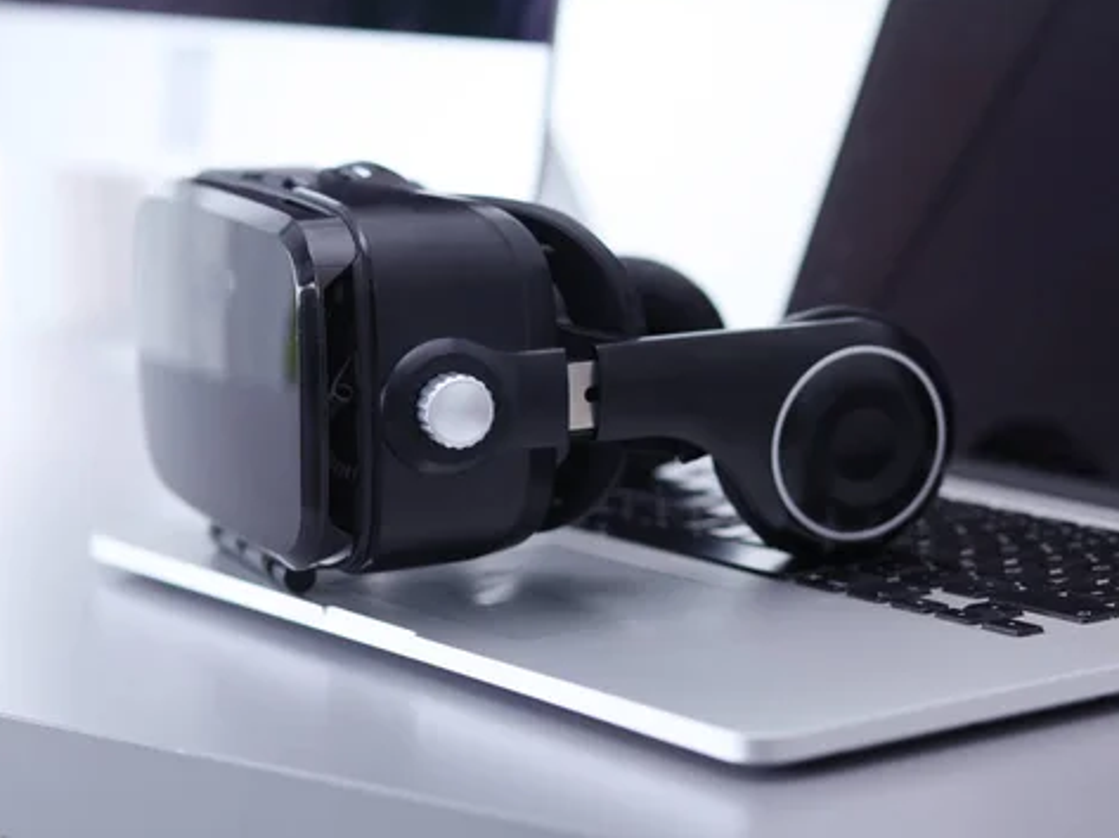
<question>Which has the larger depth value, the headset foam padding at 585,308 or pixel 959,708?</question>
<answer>the headset foam padding at 585,308</answer>
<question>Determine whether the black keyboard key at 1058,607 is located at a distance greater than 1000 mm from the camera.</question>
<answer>no</answer>
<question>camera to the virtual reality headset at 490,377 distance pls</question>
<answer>~79.0 cm</answer>
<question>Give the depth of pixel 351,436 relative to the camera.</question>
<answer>~80.1 cm</answer>
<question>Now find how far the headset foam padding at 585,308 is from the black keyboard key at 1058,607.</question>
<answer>~16.4 cm</answer>
